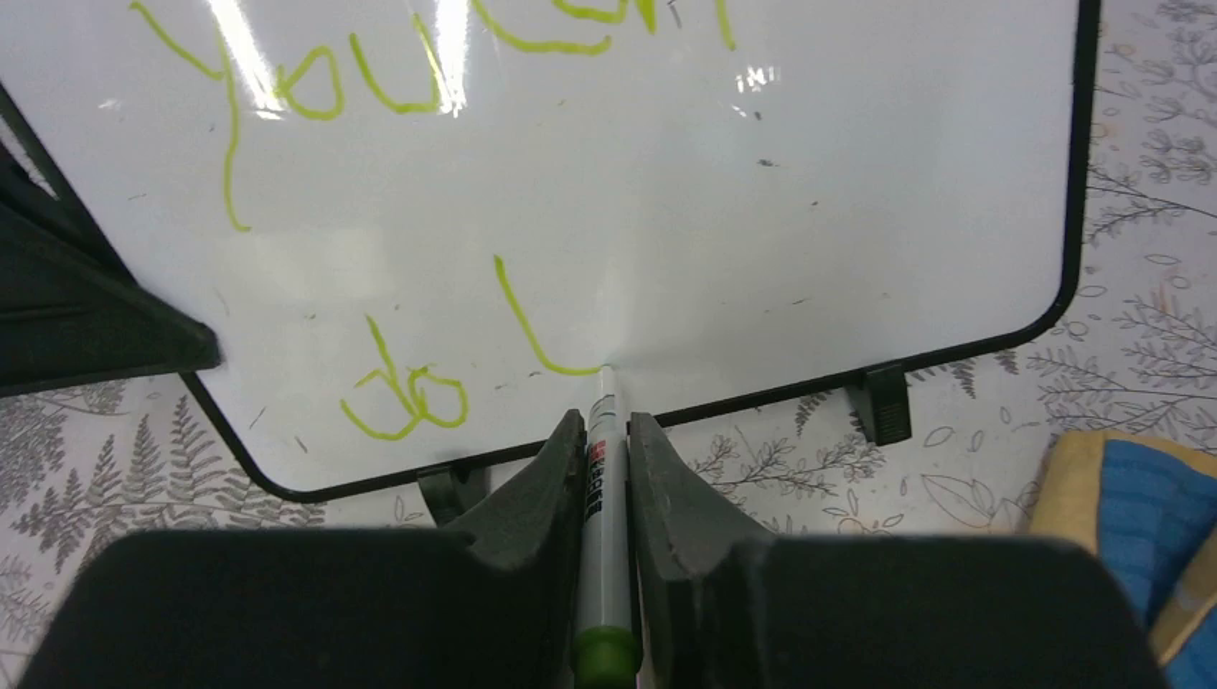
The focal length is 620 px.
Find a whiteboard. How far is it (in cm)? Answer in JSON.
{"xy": [754, 183], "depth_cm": 18.4}
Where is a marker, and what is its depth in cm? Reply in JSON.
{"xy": [606, 649], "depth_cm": 7.9}
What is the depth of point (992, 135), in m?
0.18
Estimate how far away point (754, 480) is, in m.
0.23
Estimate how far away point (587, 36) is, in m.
0.17
